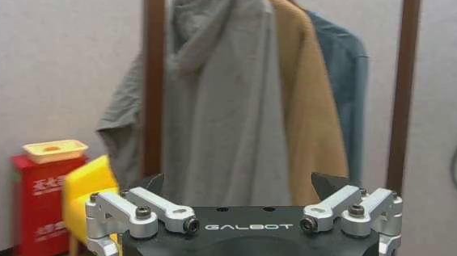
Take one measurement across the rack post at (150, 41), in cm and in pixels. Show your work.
Real size: about 3.7 cm
Endpoints: (143, 41), (164, 42)
Size in pixels = sqrt((164 - 143)^2 + (42 - 41)^2) = 21 px
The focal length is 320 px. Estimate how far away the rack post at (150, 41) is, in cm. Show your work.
Depth = focal length * real size / size in pixels = 320 * 3.7 / 21 = 56.4 cm
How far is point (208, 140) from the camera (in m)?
0.526
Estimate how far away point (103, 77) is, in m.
2.103
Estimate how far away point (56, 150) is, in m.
1.806
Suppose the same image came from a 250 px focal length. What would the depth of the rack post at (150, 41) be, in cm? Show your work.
Depth = focal length * real size / size in pixels = 250 * 3.7 / 21 = 44.0 cm
